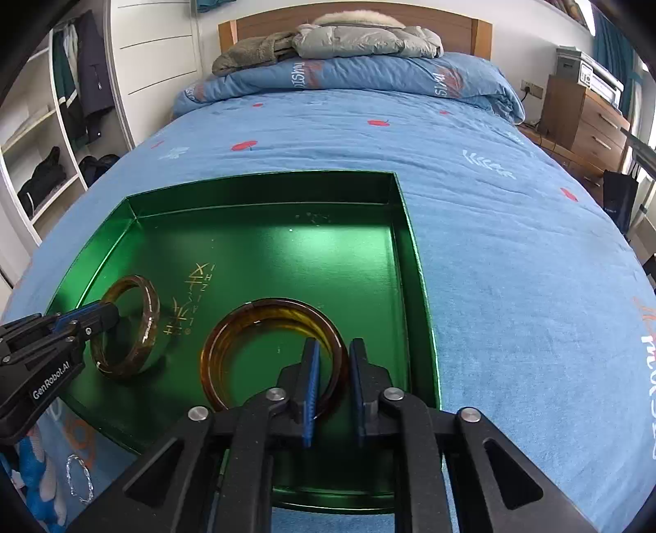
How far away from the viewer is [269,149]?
326 millimetres

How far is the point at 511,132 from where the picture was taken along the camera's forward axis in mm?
528

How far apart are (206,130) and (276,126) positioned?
0.20 m

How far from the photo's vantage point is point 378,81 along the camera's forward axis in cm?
71.3

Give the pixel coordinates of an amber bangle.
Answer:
(229, 340)

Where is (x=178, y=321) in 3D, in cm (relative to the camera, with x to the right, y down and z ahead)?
(-10.3, 2.8, 14.3)

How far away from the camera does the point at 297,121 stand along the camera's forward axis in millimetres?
433

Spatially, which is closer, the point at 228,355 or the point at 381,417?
the point at 381,417

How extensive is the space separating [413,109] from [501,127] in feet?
1.06

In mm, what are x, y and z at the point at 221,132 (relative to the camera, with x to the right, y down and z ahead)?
(-240, -315, 433)

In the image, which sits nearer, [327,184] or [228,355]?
[228,355]

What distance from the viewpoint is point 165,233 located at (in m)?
0.20

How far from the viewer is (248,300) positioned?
154mm

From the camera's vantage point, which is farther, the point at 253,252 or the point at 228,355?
the point at 253,252

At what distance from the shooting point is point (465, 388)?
114mm

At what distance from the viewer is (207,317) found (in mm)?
146

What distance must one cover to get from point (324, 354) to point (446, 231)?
14.9 centimetres

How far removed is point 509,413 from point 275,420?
124 mm

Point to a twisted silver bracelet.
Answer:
(80, 477)
